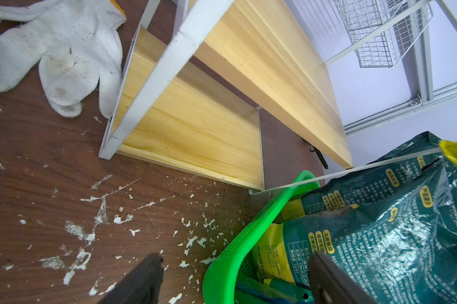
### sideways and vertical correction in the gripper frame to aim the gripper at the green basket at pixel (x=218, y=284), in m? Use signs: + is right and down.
-0.016, 0.124

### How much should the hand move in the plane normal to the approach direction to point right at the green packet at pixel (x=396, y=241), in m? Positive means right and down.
0.205, 0.100

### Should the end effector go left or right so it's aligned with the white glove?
left

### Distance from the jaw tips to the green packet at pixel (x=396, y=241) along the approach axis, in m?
0.096

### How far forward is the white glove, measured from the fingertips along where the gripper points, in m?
0.198

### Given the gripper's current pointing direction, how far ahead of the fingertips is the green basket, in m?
0.062

